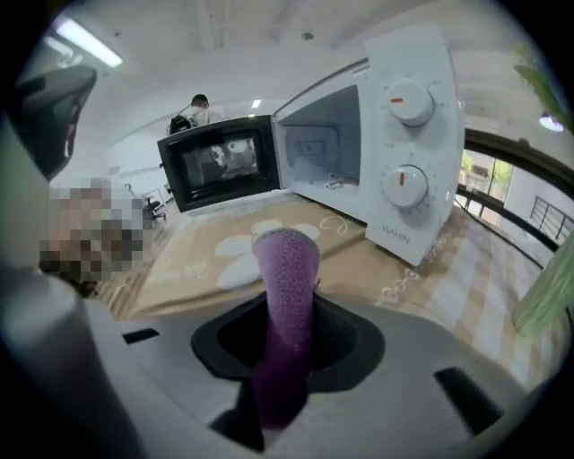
Operator: How far away does the microwave at pixel (395, 134) sit from the point where this was shot? [centimeters] Leave out the unit.
Robot: 9.2
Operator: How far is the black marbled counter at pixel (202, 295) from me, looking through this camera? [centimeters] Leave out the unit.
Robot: Black marbled counter not found
